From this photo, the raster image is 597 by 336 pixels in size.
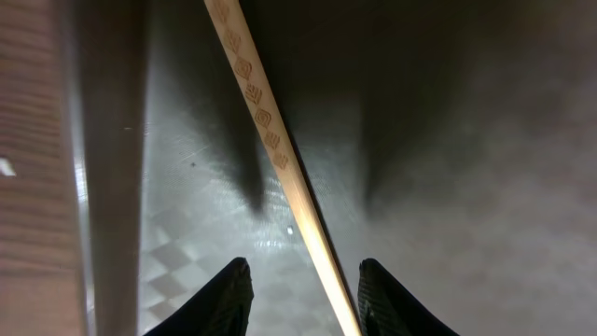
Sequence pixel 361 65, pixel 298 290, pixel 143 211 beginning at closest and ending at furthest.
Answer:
1. pixel 361 65
2. pixel 143 211
3. pixel 298 290

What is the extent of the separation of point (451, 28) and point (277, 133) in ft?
0.182

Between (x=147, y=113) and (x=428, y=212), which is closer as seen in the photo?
(x=147, y=113)

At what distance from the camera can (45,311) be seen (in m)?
0.132

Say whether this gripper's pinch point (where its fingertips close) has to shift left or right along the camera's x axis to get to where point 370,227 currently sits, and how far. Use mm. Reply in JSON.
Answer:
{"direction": "right", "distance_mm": 27}

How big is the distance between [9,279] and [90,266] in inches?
1.47

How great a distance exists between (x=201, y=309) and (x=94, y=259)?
7.9 cm

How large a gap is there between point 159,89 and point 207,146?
0.069ft

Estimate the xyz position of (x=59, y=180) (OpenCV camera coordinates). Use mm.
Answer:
(-81, 4, 100)

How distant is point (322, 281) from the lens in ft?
0.398

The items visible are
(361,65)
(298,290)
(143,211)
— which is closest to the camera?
(361,65)

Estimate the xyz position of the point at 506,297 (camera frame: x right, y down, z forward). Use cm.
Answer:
(9.3, 5.8, 13.6)

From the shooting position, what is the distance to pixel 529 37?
0.082 m

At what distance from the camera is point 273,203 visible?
0.349 ft

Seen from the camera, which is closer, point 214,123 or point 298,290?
point 214,123

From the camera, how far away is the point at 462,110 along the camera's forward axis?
3.61 inches

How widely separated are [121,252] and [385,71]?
114 millimetres

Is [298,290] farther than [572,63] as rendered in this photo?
Yes

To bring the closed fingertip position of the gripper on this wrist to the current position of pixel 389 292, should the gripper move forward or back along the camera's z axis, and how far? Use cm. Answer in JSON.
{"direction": "back", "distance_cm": 2.5}

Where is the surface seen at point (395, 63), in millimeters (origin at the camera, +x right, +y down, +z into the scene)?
(26, -29, 84)

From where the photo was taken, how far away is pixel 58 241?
11.3 cm

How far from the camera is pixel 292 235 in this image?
0.114 metres

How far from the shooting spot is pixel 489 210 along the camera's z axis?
11.1 centimetres

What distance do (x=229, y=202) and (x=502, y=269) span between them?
116 mm

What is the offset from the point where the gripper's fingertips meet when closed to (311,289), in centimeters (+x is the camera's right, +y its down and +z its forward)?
(0.5, 1.8, 3.4)

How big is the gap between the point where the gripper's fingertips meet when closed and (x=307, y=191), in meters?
0.027

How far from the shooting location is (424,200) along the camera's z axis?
0.108 meters
